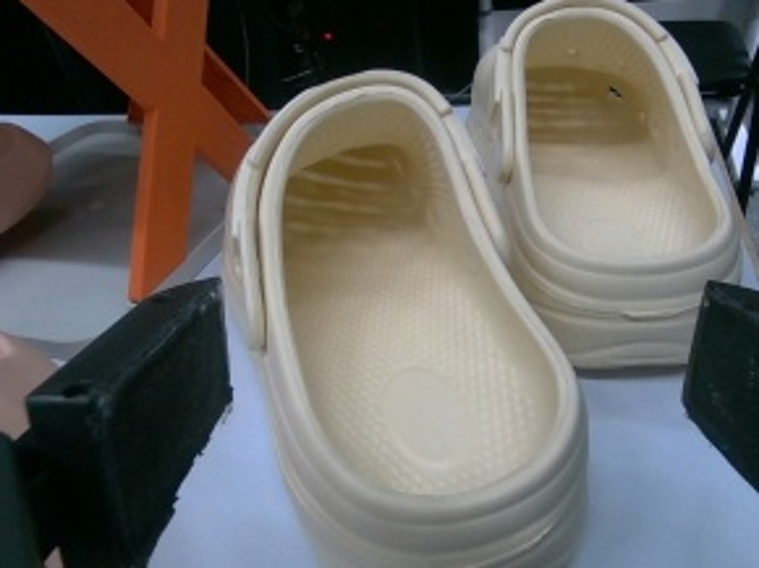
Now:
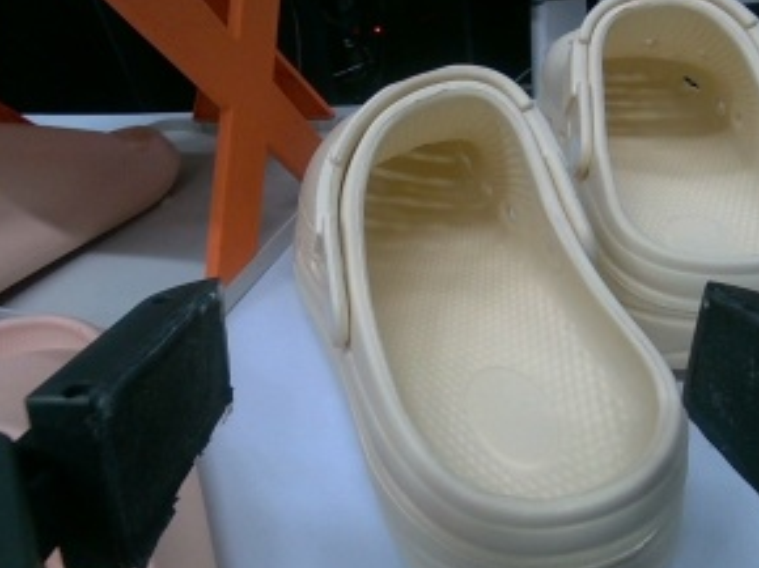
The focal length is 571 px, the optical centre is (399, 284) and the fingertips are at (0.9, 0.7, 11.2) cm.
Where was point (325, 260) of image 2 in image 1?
[241, 263]
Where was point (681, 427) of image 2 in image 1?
[579, 422]
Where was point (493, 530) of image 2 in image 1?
[396, 528]
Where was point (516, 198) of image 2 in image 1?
[439, 202]
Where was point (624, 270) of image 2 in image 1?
[540, 272]
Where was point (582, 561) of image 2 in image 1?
[482, 555]
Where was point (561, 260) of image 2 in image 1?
[477, 262]
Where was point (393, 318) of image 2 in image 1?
[317, 321]
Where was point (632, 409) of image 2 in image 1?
[538, 406]
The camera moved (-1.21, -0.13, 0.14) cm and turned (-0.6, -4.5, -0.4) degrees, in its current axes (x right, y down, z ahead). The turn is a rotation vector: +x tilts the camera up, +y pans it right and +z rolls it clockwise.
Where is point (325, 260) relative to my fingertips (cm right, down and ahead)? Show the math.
Match in image 1: (241, 263)
Lens distortion: small
Corrected for the turn = (241, 263) rotated by (0.6, 4.5, 0.4) degrees = (288, 257)
Disparity in x = 288 - 325 = -37 px
Pixels from centre = 288 - 399 = -111 px
Depth = (focal length * move right - pixels from centre * move ahead) / disparity = (571 * (-1.21) - (-111) * 0.14) / (-37) = (-690.91 - (-15.54)) / (-37) = -675.37 / (-37) = 18.3 cm
Right of the camera = (x - centre x) * depth / focal length = (325 - 399) * 18.3 / 571 = -2.4 cm
Down from the camera = (y - centre y) * depth / focal length = (260 - 284) * 18.3 / 571 = -0.8 cm
Offset = (right, down, depth) - fingertips = (-2.4, -0.8, 18.3) - (0.9, 0.7, 11.2) = (-3.3, -1.5, 7.1) cm
Is that point where the fingertips would close? no
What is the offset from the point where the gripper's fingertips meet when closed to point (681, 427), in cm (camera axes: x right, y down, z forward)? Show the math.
Match in image 1: (579, 422)
Lens distortion: small
Corrected for the turn = (579, 422) rotated by (0.6, 4.5, 0.4) degrees = (628, 421)
Disparity in x = 628 - 681 = -53 px
Pixels from centre = 628 - 399 = 229 px
Depth = (focal length * move right - pixels from centre * move ahead) / disparity = (571 * (-1.21) - 229 * 0.14) / (-53) = (-690.91 - 32.06) / (-53) = -722.97 / (-53) = 13.6 cm
Right of the camera = (x - centre x) * depth / focal length = (681 - 399) * 13.6 / 571 = 6.7 cm
Down from the camera = (y - centre y) * depth / focal length = (427 - 284) * 13.6 / 571 = 3.4 cm
Offset = (right, down, depth) - fingertips = (6.7, 3.4, 13.6) - (0.9, 0.7, 11.2) = (5.8, 2.7, 2.4) cm
Is that point where the fingertips would close? no
